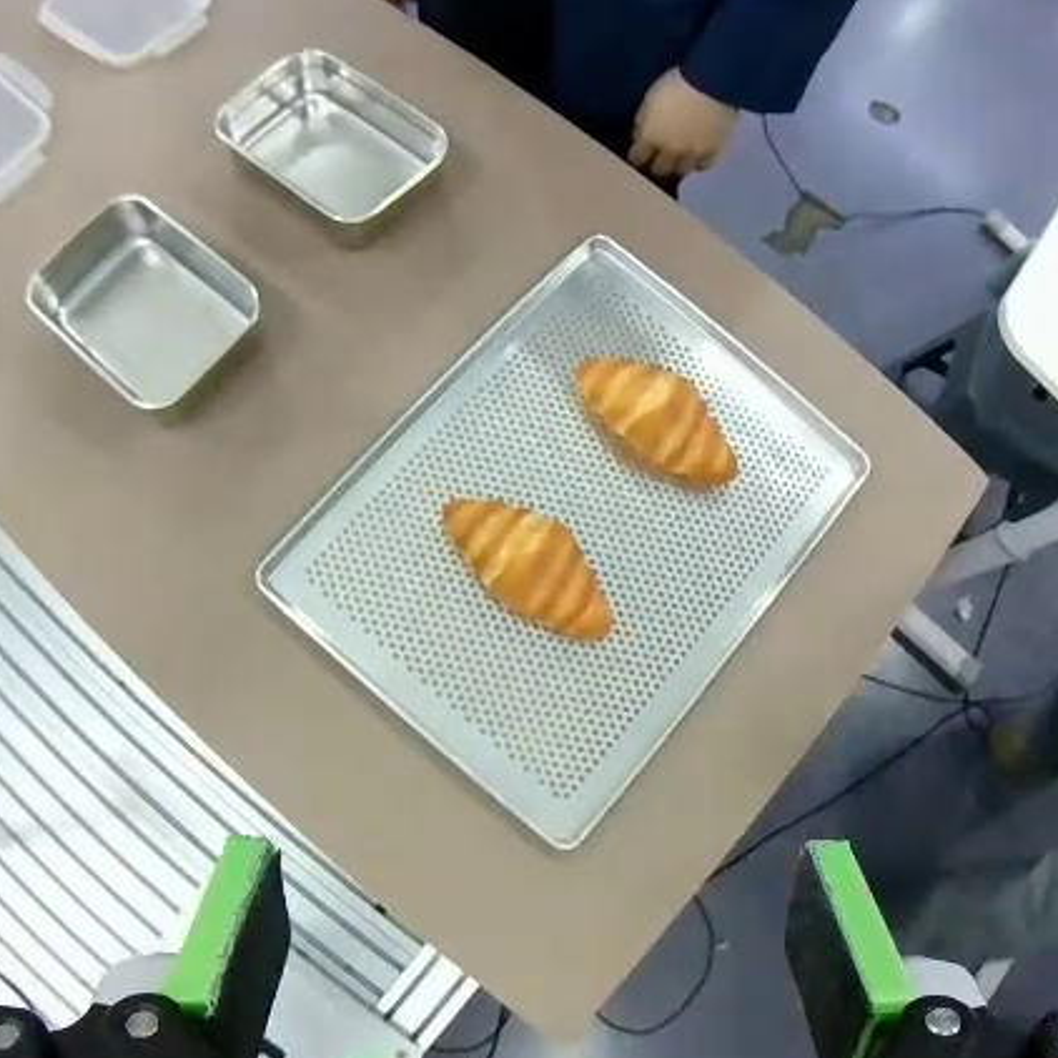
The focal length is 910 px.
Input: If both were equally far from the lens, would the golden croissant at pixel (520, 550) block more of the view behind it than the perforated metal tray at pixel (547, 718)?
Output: no
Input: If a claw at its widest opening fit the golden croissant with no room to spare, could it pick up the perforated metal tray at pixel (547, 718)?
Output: no
